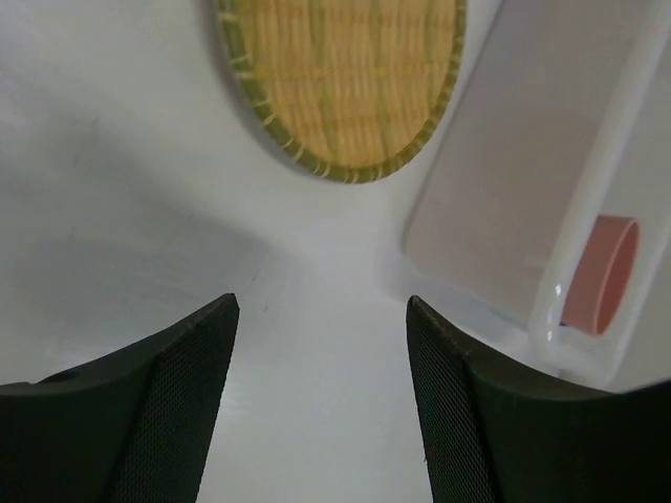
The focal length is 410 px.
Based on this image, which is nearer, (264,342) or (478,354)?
(478,354)

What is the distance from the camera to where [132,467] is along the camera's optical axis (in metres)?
0.075

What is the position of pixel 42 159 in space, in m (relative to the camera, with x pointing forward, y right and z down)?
(0.151, -0.109, -0.035)

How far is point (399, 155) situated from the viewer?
25.8cm

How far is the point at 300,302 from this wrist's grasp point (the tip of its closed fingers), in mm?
114

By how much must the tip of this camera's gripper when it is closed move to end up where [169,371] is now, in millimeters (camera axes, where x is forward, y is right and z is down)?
(-59, -31, 9)

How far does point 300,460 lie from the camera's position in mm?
303

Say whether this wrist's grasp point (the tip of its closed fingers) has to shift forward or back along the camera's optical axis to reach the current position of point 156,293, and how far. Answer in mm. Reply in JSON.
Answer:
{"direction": "forward", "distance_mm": 46}

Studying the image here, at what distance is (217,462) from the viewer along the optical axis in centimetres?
24.8

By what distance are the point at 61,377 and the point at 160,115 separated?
13.1 cm

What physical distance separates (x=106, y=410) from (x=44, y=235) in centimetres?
12.2

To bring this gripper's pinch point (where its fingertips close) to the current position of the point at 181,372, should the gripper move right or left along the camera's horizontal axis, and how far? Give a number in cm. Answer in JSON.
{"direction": "left", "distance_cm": 3.1}

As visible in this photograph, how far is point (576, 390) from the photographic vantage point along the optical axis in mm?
69

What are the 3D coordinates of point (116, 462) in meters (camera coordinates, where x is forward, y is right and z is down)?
(0.070, -0.038, 0.036)

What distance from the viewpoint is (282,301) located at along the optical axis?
251 mm

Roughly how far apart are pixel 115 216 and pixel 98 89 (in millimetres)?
50

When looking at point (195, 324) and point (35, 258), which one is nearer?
point (195, 324)

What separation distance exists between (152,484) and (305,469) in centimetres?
25.6

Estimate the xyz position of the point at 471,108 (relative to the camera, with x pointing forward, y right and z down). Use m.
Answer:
(0.308, 0.102, -0.111)

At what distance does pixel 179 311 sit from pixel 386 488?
31.9 centimetres

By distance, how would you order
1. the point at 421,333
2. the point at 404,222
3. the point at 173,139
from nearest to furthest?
1. the point at 421,333
2. the point at 173,139
3. the point at 404,222

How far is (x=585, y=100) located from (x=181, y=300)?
0.252 meters

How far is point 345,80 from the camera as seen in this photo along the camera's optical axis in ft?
0.747

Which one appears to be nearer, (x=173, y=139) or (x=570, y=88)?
(x=173, y=139)

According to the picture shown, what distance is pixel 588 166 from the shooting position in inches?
8.48

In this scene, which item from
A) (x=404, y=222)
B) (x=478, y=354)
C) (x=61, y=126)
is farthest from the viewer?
(x=404, y=222)

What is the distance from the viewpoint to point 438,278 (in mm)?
297
